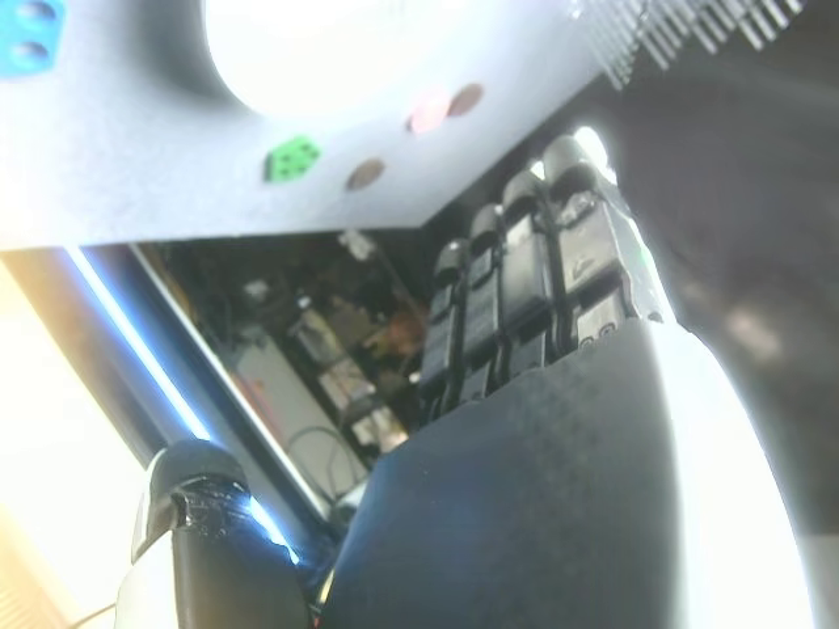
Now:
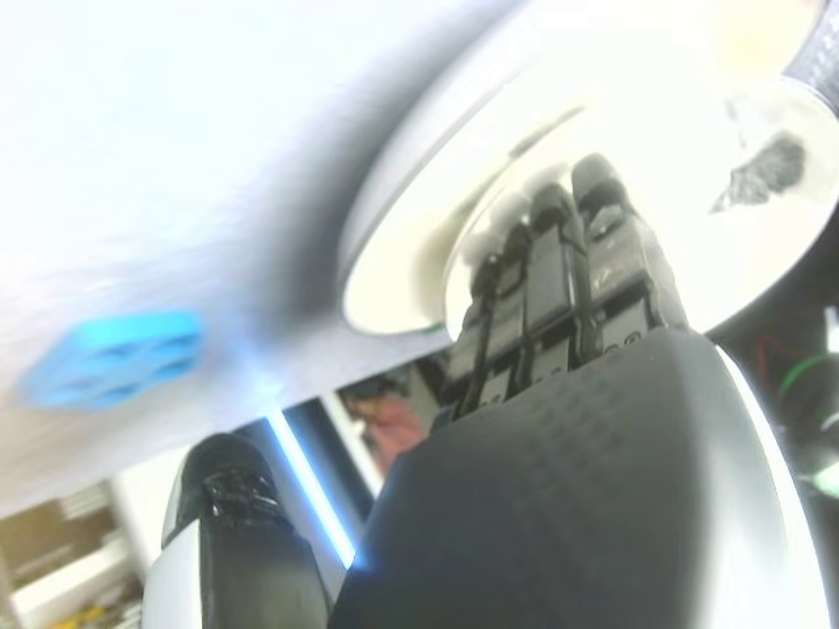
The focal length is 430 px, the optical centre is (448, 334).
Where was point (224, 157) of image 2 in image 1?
out of view
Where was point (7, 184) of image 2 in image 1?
out of view
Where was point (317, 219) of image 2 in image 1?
out of view
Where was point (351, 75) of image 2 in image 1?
out of view
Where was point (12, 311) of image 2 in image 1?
out of view
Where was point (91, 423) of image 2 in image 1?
out of view
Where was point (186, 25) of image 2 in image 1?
out of view
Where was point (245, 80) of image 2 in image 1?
out of view
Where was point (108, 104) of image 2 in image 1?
out of view
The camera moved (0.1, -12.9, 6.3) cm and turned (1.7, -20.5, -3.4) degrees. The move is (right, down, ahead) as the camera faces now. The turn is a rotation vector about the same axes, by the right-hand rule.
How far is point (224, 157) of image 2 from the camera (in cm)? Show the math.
Match in image 1: out of view, so can't triangulate
Estimated depth ≈ 9.5 cm
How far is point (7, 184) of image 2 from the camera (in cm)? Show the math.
Match in image 1: out of view, so can't triangulate
Estimated depth ≈ 7.5 cm
